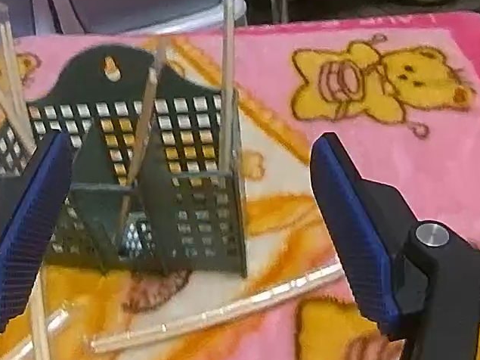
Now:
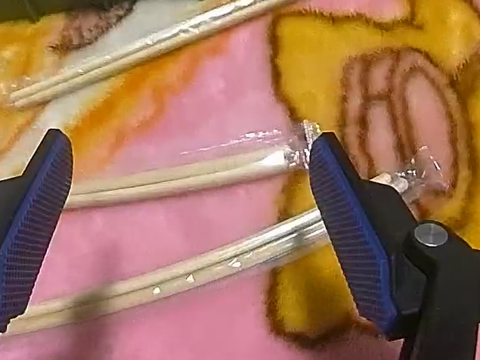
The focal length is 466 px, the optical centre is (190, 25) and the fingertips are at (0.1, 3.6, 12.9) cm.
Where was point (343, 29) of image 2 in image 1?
[350, 314]
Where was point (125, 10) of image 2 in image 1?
[183, 279]
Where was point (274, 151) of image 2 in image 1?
out of view
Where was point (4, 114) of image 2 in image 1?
[85, 356]
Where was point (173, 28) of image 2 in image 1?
[223, 307]
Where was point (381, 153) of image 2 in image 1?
out of view
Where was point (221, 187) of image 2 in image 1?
out of view
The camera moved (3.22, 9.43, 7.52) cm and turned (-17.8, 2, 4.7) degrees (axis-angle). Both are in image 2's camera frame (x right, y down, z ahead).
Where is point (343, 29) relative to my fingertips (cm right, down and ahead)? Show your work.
Match in image 1: (350, 314)
Lens distortion: too large to triangulate
Depth by eye: about 22.3 cm
Right of the camera: about 7.6 cm
Down from the camera: about 0.2 cm
Offset = (right, down, depth) - fingertips = (7.6, 0.2, 22.3) - (0.1, 3.6, 12.9) = (7.5, -3.4, 9.4) cm
If I closed now, would that point be between the fingertips? no
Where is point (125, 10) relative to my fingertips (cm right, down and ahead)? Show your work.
Match in image 1: (183, 279)
Lens distortion: too large to triangulate
Depth by eye: about 27.1 cm
Right of the camera = (x - centre x) * depth / focal length = (125 - 190) * 27.1 / 466 = -3.8 cm
Down from the camera = (y - centre y) * depth / focal length = (10 - 25) * 27.1 / 466 = -0.9 cm
Offset = (right, down, depth) - fingertips = (-3.8, -0.9, 27.1) - (0.1, 3.6, 12.9) = (-3.9, -4.5, 14.2) cm
If I closed now, would that point be between the fingertips? no
